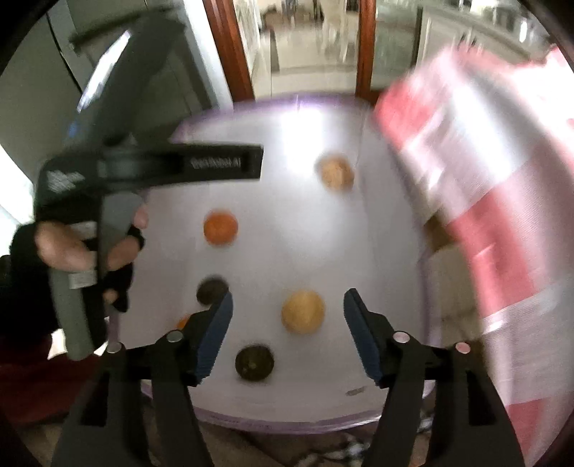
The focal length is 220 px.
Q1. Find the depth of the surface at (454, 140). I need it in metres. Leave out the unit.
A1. 0.092

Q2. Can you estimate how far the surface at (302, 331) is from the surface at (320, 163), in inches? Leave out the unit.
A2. 9.7

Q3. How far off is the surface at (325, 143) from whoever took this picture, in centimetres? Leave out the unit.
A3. 30.1

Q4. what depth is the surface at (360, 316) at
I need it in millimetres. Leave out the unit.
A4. 88

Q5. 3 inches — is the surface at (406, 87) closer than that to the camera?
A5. no

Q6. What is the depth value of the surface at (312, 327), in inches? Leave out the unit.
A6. 9.1

